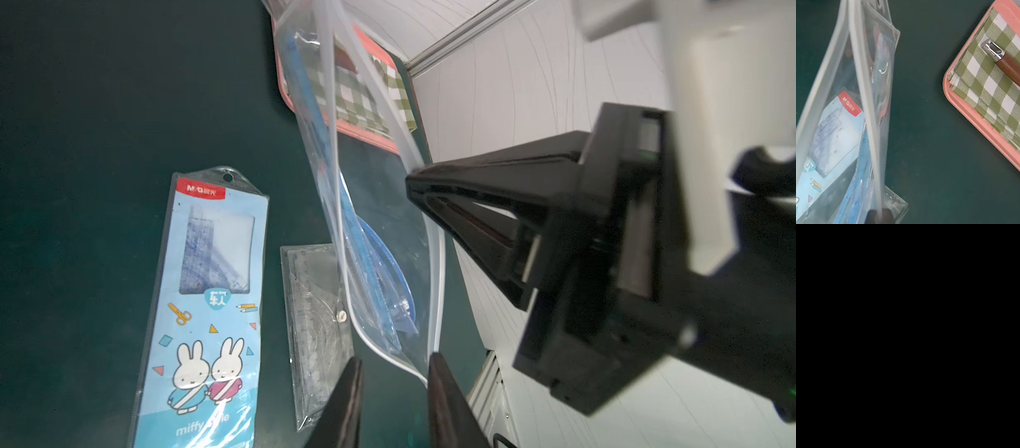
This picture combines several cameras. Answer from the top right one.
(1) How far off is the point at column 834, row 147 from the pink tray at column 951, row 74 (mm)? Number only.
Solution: 216
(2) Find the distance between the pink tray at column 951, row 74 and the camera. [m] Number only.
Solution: 0.359
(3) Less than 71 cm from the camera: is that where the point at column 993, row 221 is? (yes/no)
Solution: Yes.
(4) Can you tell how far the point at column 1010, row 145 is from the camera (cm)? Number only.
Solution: 41.8
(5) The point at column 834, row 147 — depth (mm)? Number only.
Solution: 276
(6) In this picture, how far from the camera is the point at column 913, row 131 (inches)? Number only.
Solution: 13.3
